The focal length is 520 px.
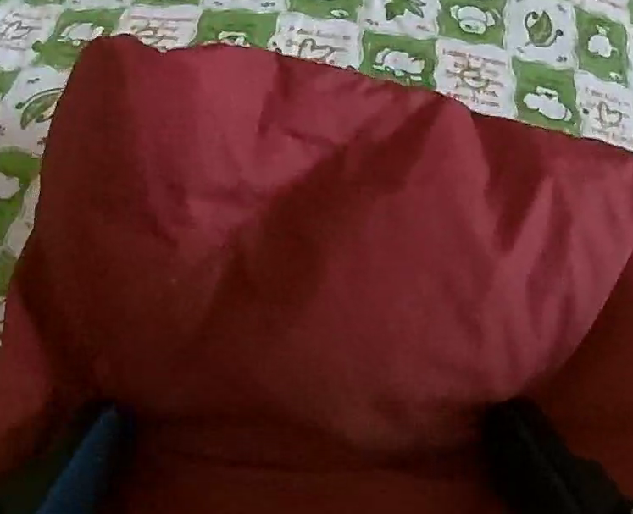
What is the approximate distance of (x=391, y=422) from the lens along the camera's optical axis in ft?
0.34

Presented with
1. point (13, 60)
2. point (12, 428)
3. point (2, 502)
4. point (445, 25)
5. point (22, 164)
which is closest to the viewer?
point (2, 502)

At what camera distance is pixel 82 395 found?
10.8cm

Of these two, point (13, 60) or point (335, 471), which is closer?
point (335, 471)

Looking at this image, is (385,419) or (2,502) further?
(385,419)

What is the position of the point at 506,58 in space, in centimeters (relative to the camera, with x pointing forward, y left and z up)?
(25.1, -10.1, 10.6)

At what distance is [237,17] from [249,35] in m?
0.01

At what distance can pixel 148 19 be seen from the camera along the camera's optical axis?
239 millimetres

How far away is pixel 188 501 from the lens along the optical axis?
0.329 ft

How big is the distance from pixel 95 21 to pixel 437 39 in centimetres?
18.0

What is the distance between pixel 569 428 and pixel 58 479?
0.11 meters

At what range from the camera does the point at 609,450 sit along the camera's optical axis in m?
0.10

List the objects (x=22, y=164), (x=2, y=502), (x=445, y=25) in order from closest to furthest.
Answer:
(x=2, y=502) → (x=22, y=164) → (x=445, y=25)

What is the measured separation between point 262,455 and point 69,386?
0.153 feet

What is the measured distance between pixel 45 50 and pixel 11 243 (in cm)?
11.3

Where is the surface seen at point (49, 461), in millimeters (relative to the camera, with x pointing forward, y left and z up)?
(80, 48, -37)

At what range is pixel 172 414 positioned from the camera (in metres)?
0.11

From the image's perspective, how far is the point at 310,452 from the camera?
0.11 metres

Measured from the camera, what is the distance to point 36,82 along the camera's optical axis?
0.711ft

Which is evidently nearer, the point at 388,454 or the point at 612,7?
the point at 388,454

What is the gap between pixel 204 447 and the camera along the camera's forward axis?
0.11 meters

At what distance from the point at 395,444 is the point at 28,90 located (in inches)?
8.82

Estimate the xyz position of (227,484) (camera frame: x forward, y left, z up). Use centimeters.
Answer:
(10.4, 1.9, -4.9)
